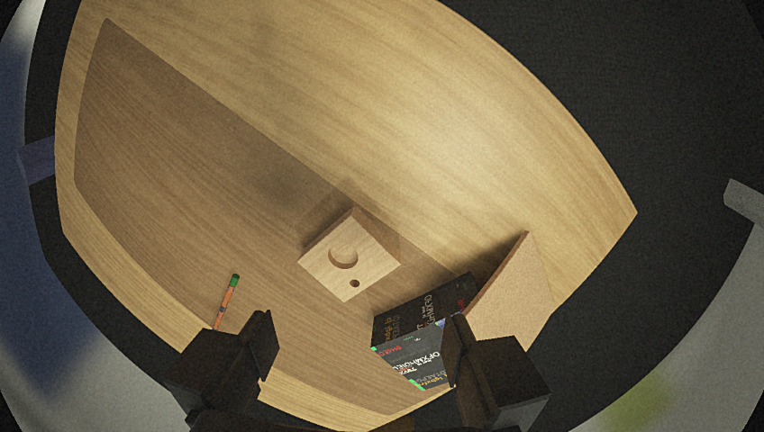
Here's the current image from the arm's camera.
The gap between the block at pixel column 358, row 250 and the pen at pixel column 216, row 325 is 8.5 centimetres.
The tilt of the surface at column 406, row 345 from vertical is 90 deg.
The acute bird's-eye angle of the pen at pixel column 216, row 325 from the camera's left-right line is 53 deg.
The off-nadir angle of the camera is 24 deg.
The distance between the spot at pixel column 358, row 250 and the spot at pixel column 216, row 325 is 23.0 centimetres.
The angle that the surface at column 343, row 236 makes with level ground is 0 deg.
